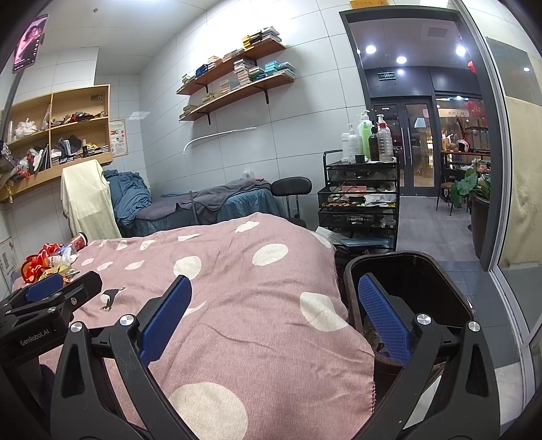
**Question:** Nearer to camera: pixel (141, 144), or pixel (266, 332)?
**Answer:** For pixel (141, 144) versus pixel (266, 332), closer to the camera is pixel (266, 332).

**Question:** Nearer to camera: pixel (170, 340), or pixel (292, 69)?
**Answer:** For pixel (170, 340) versus pixel (292, 69), closer to the camera is pixel (170, 340).

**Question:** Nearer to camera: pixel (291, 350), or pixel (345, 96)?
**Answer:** For pixel (291, 350) versus pixel (345, 96), closer to the camera is pixel (291, 350).

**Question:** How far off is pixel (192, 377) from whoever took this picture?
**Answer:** Along the camera's viewing axis, pixel (192, 377) is 13.7 centimetres out.

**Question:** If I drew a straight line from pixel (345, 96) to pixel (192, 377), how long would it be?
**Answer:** From pixel (345, 96) to pixel (192, 377) it is 151.3 centimetres.

